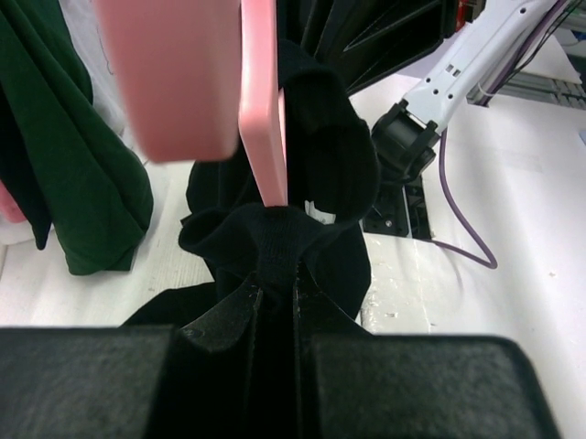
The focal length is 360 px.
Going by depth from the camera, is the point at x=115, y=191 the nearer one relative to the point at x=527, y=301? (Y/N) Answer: Y
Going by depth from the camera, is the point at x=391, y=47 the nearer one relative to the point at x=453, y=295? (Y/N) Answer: Y
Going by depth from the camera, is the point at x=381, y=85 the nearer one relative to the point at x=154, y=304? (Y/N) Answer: N
